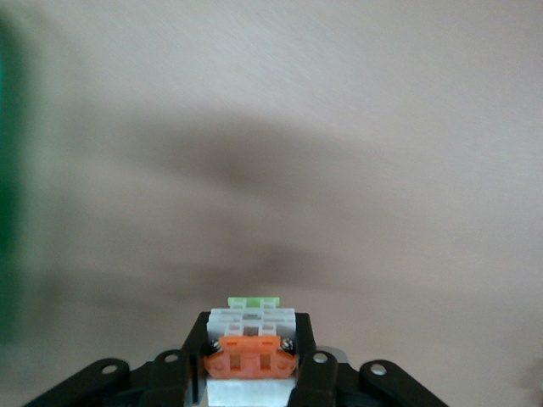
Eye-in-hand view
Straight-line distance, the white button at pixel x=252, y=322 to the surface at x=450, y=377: 243 mm.
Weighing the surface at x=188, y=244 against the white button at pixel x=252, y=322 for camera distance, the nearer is the white button at pixel x=252, y=322.
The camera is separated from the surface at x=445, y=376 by 283 mm.
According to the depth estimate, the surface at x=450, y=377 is 284 mm from the camera.
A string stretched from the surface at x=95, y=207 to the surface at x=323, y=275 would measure 162 mm.
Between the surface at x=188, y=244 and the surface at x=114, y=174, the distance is 65 mm.
